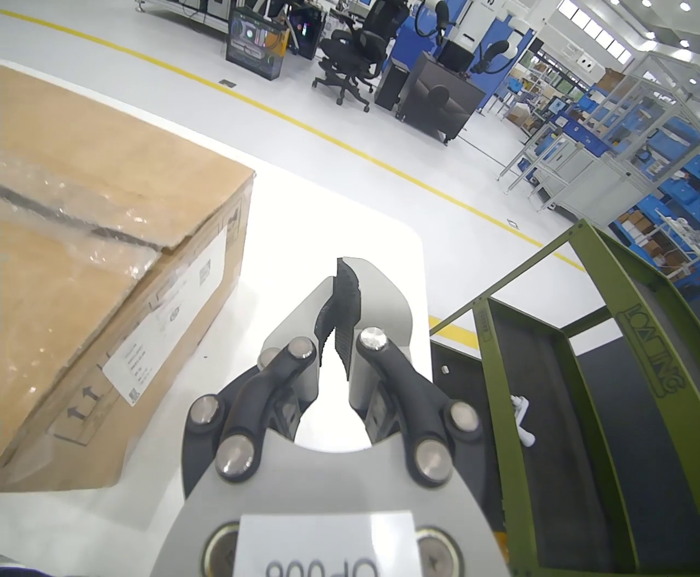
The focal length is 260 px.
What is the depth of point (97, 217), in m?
0.149
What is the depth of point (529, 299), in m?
1.813
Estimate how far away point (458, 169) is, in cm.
270.6
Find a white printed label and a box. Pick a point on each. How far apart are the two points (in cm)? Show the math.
White printed label: at (132, 367), depth ≈ 15.6 cm
Box: at (122, 221), depth ≈ 15.4 cm
Difference in the image plane ≈ 8.9 cm
Depth difference = 15.6 - 15.4 = 0.2 cm
Total distance = √(difference in the image plane² + depth difference²) = √(8.9² + 0.2²) = 8.9 cm
